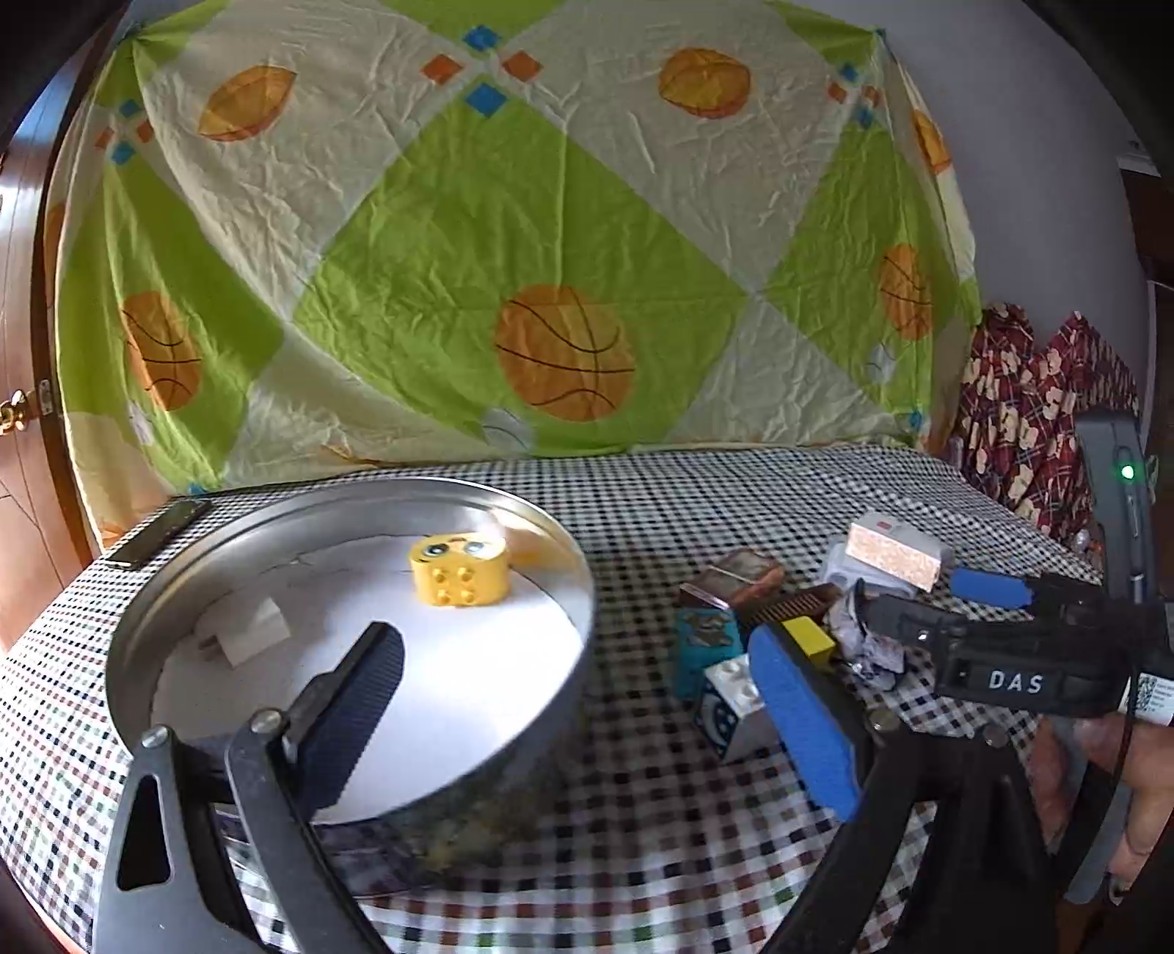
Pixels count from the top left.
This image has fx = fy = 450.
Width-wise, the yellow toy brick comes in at 0.06 meters.
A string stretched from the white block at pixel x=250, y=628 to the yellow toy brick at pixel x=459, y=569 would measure 0.14 meters.
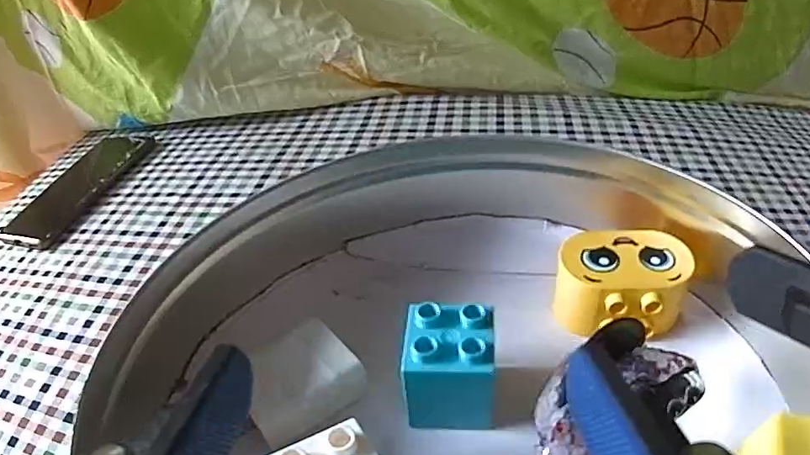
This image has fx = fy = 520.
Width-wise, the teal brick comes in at 0.03 meters.
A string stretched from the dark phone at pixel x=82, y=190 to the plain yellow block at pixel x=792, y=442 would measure 0.47 meters.
